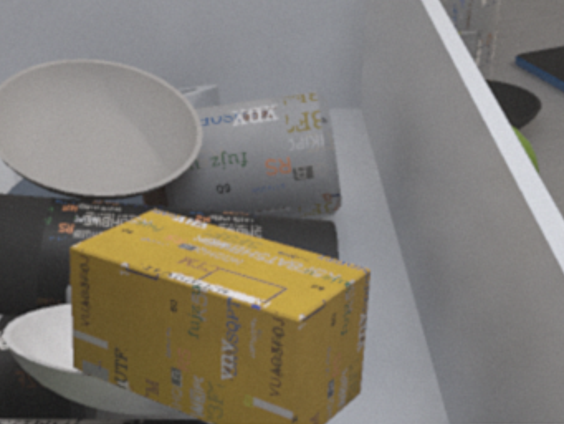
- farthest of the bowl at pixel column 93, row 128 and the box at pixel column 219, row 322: bowl
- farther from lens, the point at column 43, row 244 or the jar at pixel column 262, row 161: jar at pixel column 262, row 161
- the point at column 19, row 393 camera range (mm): 473
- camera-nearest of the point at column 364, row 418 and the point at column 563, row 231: point at column 563, row 231
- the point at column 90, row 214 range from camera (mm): 532
